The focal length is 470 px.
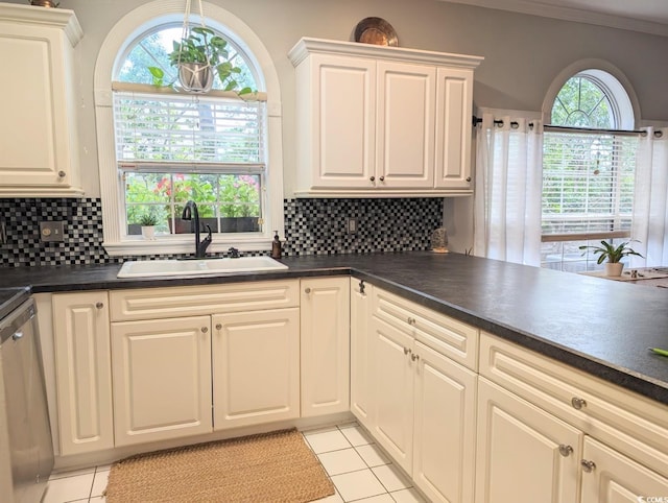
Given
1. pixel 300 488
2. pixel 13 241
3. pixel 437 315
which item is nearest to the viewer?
pixel 437 315

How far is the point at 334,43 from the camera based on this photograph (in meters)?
2.66

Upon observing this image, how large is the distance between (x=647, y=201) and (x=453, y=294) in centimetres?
305

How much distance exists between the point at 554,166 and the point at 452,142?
48.9 inches

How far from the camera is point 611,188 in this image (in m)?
3.93

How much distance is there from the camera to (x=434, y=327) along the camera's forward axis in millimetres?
1772

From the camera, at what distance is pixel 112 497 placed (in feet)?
6.74

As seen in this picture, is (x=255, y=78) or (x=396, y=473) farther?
(x=255, y=78)

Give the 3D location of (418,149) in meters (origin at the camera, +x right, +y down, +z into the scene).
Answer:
(0.52, -0.64, 2.91)

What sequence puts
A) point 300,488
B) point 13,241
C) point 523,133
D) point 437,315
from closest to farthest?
point 437,315
point 300,488
point 13,241
point 523,133

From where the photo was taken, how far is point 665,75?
12.9 ft

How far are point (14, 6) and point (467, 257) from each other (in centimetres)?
276

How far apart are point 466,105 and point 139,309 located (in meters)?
2.28

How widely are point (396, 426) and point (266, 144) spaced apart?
1.85 m

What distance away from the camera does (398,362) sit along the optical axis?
207 cm

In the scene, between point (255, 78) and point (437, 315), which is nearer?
point (437, 315)

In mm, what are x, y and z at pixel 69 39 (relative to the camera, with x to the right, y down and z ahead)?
(-1378, -1106, 2428)

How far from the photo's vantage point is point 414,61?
2.84 m

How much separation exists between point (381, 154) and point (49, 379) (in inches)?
82.9

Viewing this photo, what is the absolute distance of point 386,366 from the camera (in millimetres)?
2182

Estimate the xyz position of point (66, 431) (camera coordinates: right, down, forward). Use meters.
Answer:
(-1.27, 0.85, 2.21)

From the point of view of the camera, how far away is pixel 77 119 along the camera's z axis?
2586 mm

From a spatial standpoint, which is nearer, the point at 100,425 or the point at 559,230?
the point at 100,425
